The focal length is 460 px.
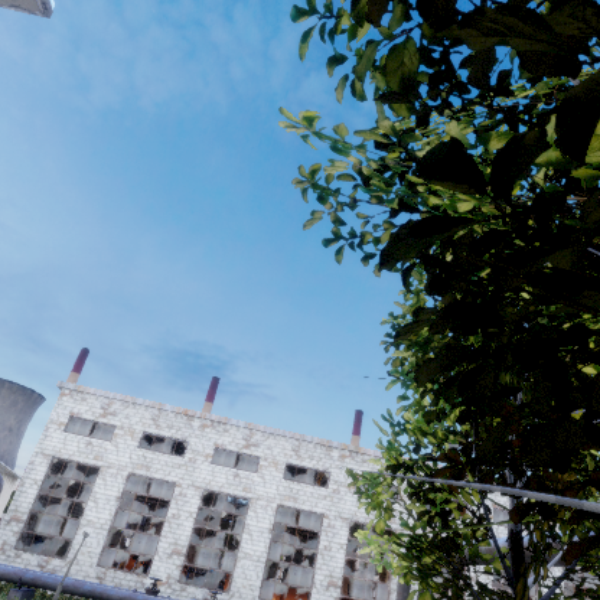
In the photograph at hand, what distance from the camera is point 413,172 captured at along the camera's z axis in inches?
166

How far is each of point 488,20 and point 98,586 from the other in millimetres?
25034

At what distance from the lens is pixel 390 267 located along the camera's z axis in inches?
66.6

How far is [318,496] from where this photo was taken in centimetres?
2695

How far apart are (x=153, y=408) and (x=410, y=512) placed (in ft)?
81.1

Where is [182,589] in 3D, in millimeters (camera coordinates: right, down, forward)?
(-6405, 15857, 23599)

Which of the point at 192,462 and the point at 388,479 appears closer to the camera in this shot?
the point at 388,479

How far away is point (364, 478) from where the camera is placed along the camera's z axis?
7466 mm

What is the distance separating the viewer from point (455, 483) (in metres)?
1.91

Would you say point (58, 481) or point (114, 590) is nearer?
point (114, 590)

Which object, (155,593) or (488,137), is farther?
(155,593)

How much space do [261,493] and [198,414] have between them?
6294 millimetres

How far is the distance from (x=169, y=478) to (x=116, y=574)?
562cm

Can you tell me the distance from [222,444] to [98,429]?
41.9ft

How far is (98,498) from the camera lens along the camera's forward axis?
2550 centimetres

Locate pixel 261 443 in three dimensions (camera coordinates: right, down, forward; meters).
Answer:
(-2.39, 9.19, 28.24)

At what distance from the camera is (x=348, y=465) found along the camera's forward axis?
28.2 m

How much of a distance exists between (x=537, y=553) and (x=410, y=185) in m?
3.59

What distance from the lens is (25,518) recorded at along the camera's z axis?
2452 centimetres

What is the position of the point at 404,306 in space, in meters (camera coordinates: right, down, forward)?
(1.60, 0.15, 7.03)

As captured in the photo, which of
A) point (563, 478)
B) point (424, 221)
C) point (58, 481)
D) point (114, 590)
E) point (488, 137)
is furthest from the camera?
point (58, 481)

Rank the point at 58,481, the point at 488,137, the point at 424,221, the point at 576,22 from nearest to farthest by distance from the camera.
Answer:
the point at 576,22
the point at 424,221
the point at 488,137
the point at 58,481

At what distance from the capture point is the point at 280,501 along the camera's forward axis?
87.2 feet
